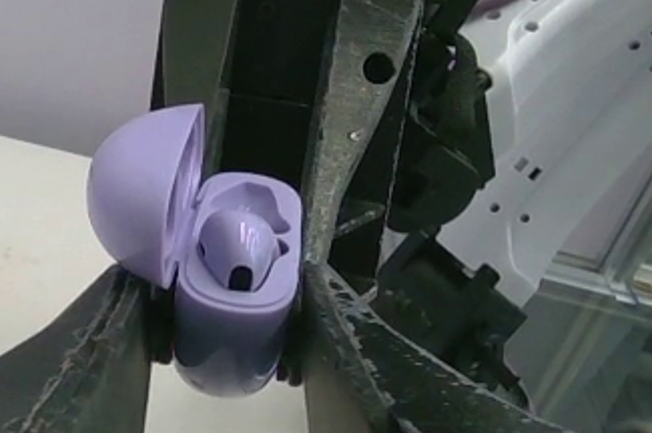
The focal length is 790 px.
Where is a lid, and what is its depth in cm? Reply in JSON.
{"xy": [145, 171], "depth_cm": 12.8}
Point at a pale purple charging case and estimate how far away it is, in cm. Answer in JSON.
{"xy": [215, 241], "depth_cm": 13.0}
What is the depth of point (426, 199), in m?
0.330
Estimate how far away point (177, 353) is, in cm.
13.6
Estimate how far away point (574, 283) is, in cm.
77.2
